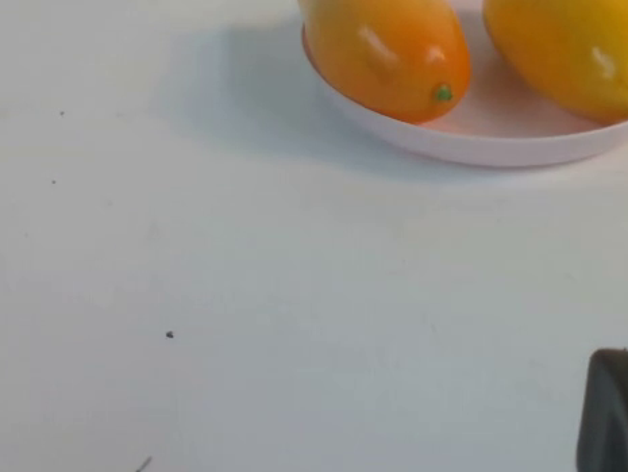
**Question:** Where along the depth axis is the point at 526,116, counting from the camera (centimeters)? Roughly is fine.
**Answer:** Maybe 37 cm.

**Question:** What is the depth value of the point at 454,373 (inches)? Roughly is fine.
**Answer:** It's 11 in away.

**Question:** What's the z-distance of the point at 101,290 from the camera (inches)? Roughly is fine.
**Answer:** Estimated at 12 in.

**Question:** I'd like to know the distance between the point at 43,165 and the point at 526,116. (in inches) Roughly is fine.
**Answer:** My estimate is 8 in.

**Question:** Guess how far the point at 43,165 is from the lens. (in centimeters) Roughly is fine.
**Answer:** Around 36 cm.

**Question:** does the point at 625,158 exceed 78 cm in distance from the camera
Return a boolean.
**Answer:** False

